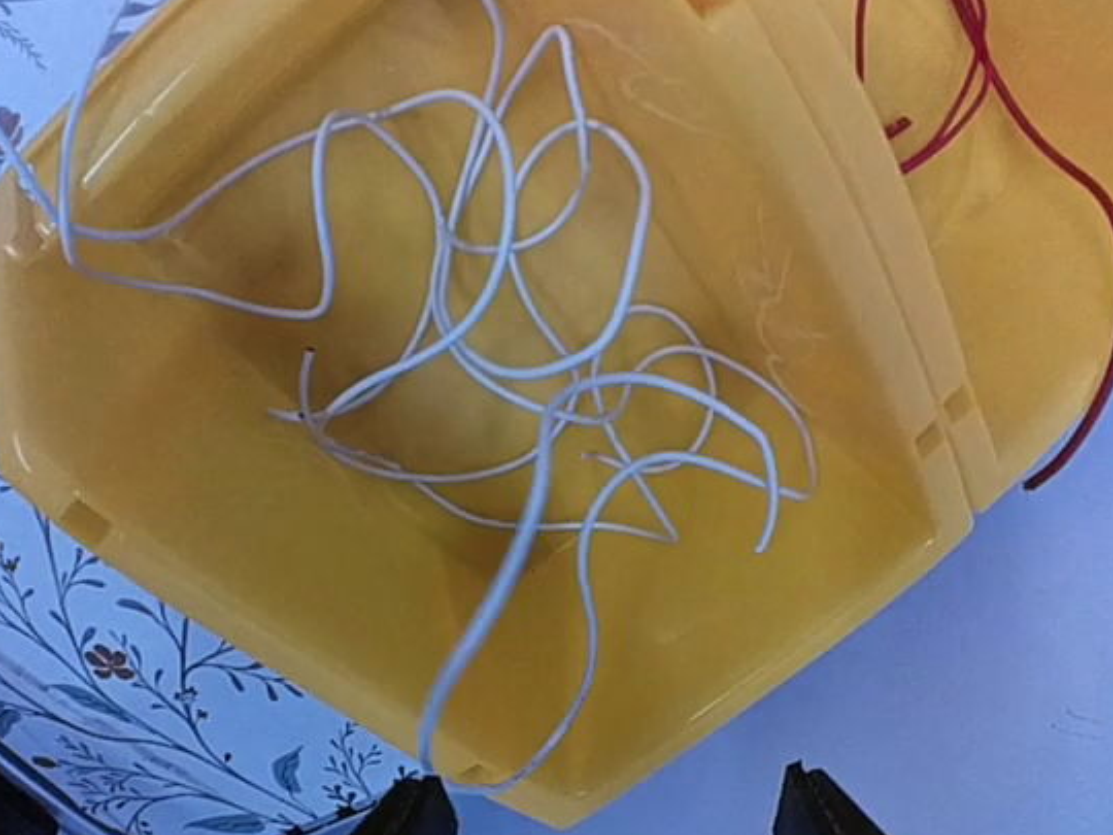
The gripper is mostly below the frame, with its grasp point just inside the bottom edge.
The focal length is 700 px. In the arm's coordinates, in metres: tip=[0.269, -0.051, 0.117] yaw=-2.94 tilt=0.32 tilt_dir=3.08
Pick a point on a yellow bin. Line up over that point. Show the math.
Yellow bin: pixel (132, 401)
Where the gripper would land: (478, 459)
Offset right in the picture ≈ -0.063 m
Offset up in the picture ≈ 0.052 m
Picture right, in the arm's axes = (cos(yaw), sin(yaw)) = (cos(-2.94), sin(-2.94)) = (-0.980, -0.200)
Picture up, in the arm's axes = (-sin(yaw), cos(yaw)) = (0.200, -0.980)
Move = offset right × picture right + offset up × picture up = -0.063 × (-0.980, -0.200) + 0.052 × (0.200, -0.980) = (0.072, -0.038) m
Target = tip + move = (0.269, -0.051) + (0.072, -0.038) = (0.341, -0.089) m
Distance to move = √(0.072² + (-0.038)²) = 0.081 m
Lined up before the move (within 0.02 m)? 0.081 ≥ 0.02, so no
